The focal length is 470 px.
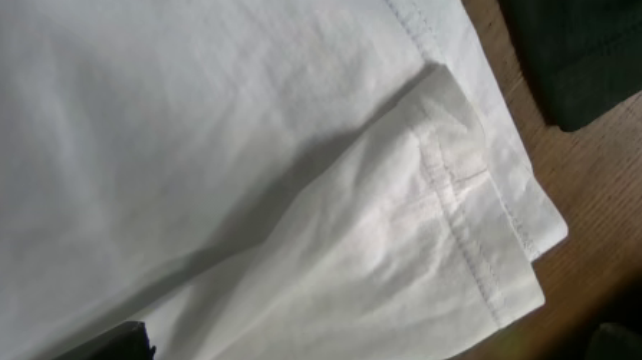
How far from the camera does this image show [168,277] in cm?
19.0

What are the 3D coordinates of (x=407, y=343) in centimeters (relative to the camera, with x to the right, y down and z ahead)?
(3.6, 6.7, 19.0)

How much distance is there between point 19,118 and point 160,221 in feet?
0.18

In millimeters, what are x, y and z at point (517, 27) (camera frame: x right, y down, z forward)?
(64, -49, 144)

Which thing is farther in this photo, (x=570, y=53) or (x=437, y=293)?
(x=437, y=293)

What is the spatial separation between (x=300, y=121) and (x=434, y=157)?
4.8 centimetres

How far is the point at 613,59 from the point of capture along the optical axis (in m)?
0.15

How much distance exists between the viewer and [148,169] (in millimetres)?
169

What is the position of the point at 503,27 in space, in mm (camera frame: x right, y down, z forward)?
(60, -50, 146)

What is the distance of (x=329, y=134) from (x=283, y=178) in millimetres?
24

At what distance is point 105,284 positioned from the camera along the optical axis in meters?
0.19

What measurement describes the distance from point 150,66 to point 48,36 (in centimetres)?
3.0

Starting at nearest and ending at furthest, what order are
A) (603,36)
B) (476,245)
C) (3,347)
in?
(603,36)
(476,245)
(3,347)

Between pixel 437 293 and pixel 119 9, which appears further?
pixel 437 293

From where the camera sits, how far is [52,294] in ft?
0.63

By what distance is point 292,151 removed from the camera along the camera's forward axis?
0.17 metres

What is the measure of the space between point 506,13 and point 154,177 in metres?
0.13

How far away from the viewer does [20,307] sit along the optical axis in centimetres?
19.6

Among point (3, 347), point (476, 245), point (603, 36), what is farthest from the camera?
point (3, 347)

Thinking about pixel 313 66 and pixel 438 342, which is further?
pixel 438 342

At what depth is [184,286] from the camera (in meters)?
0.19

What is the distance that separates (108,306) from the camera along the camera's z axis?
196mm

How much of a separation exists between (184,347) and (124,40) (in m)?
0.12
